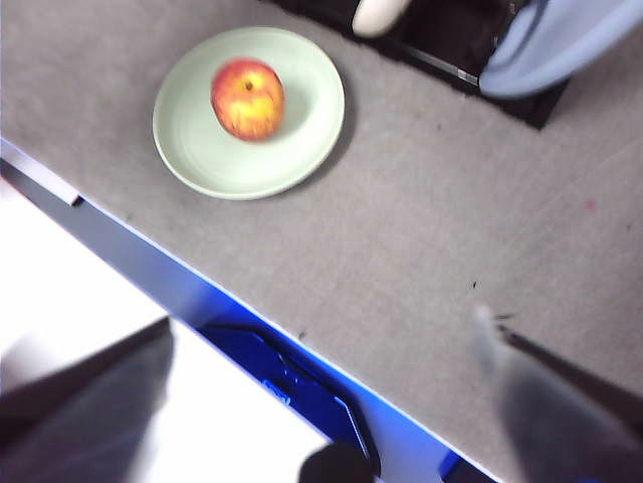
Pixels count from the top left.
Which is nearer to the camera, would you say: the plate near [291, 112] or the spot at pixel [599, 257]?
The spot at pixel [599, 257] is nearer.
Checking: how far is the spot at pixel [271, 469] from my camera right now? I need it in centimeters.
Looks like 37.7 cm.
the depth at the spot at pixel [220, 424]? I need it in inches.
It's 15.5 in away.
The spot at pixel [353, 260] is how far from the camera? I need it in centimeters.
About 43.0 cm.
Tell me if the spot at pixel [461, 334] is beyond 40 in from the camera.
no
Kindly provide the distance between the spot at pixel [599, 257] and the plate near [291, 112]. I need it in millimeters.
Roughly 329 mm.
